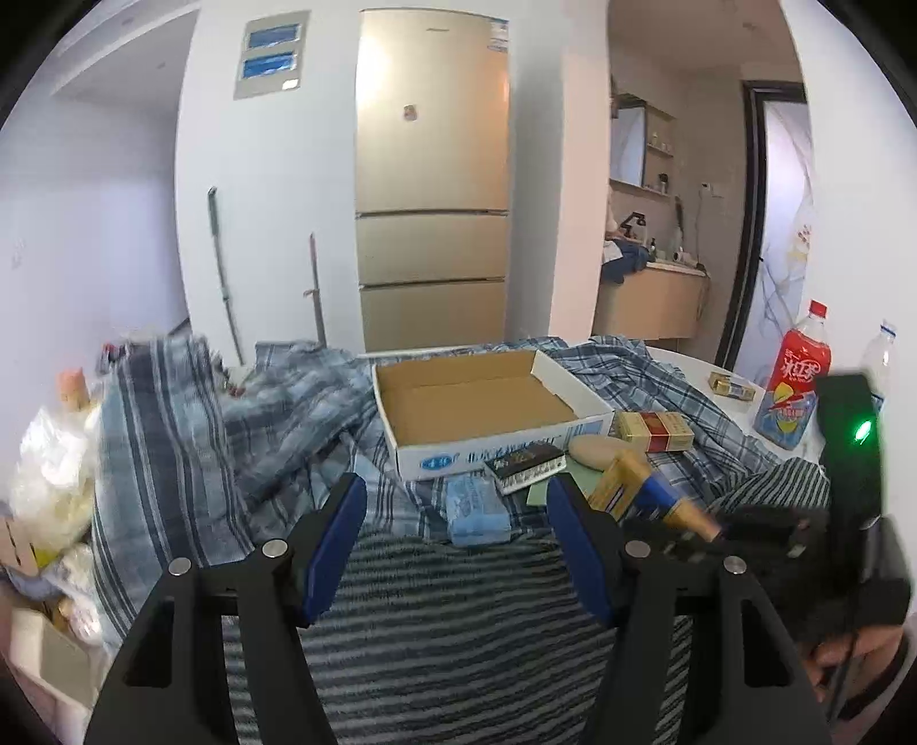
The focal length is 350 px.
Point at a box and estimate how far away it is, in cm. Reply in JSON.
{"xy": [450, 415], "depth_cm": 42.3}
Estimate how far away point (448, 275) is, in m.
1.188
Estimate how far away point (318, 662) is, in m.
0.130
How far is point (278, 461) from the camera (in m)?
0.302
